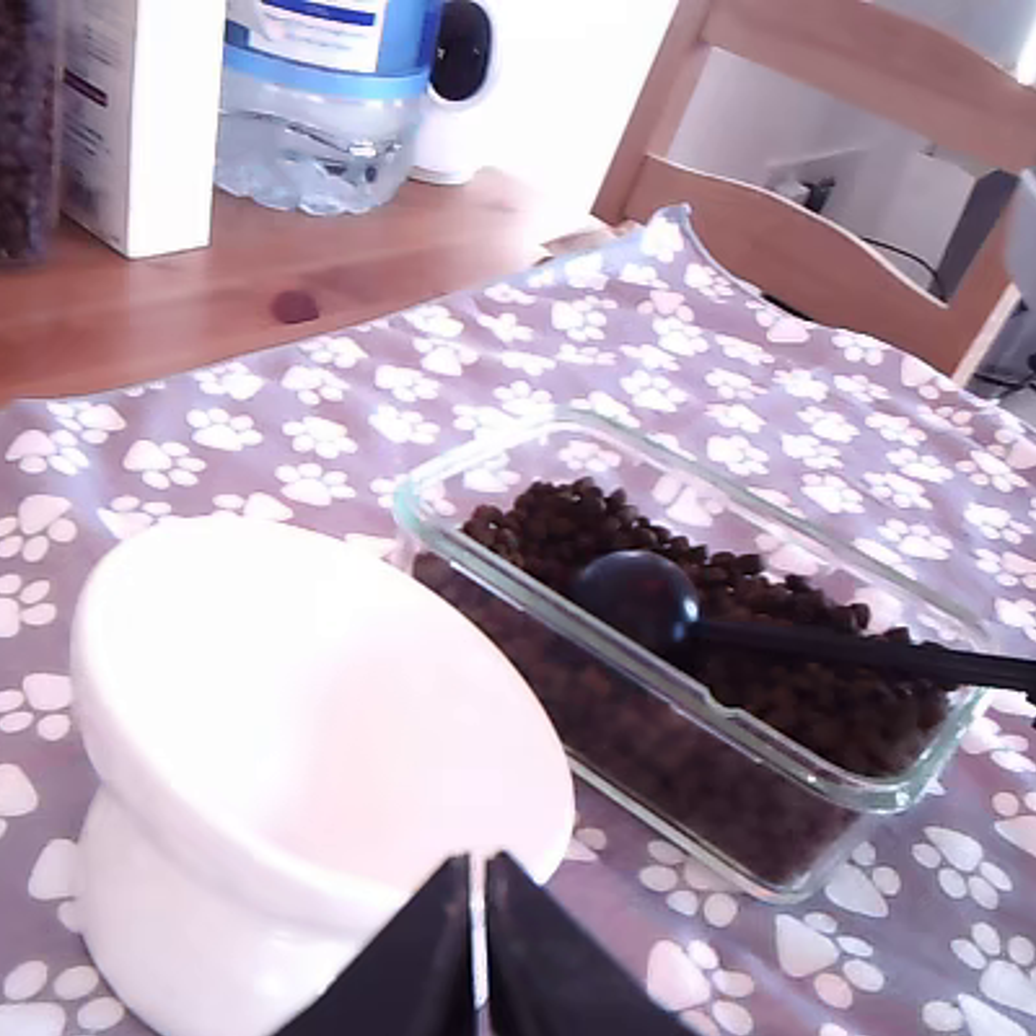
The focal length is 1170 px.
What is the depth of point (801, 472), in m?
0.58
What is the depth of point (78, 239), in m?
0.63
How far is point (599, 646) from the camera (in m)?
0.34
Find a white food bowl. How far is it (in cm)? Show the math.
Position in the image: (306, 736)
Opposite edges: (80, 859), (474, 630)
Size in pixels = sqrt((474 - 80)^2 + (859 - 630)^2) = 456 px
Actual size ≈ 12.3 cm
Distance from the camera = focal length * actual size / size in pixels = 1170 * 12.3 / 456 = 31.6 cm
